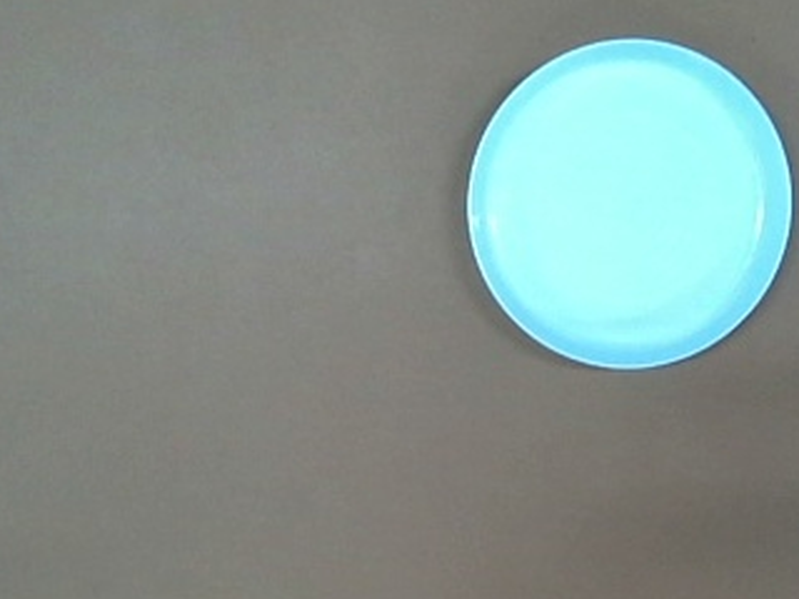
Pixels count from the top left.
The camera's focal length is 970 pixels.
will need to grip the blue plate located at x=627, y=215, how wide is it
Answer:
Close to 186 mm.
